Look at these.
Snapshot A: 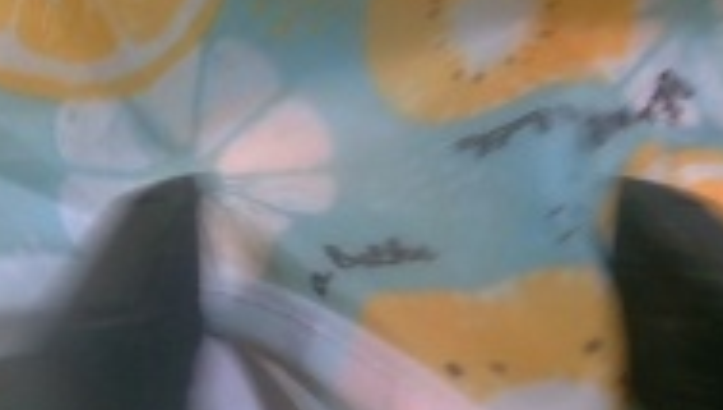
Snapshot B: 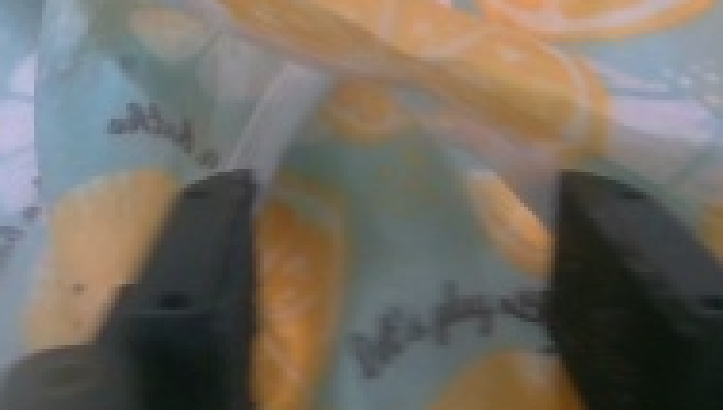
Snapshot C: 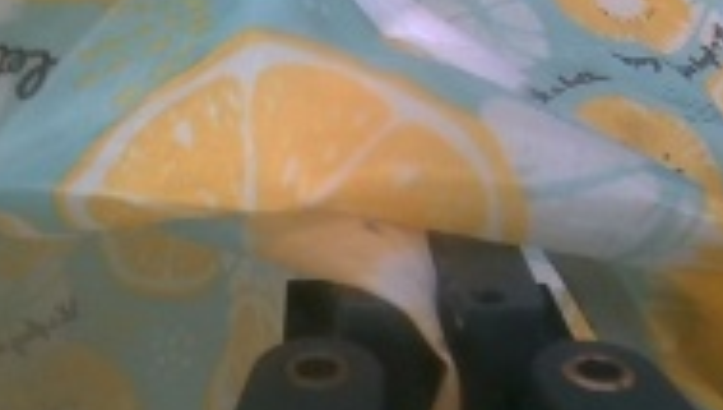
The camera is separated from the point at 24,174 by 10.1 cm.
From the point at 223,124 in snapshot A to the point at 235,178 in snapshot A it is 0.6 cm.
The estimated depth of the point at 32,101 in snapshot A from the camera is 8.5 cm.
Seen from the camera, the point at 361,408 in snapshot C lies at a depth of 6.6 cm.
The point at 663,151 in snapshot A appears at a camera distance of 8.3 cm.
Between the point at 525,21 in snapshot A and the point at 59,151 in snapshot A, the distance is 5.1 cm.
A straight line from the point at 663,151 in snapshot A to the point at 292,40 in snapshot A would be 3.9 cm long.
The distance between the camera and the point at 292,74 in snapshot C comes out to 9.0 cm.
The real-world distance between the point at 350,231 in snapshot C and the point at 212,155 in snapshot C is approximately 1.7 cm.
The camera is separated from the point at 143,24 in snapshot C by 10.3 cm.
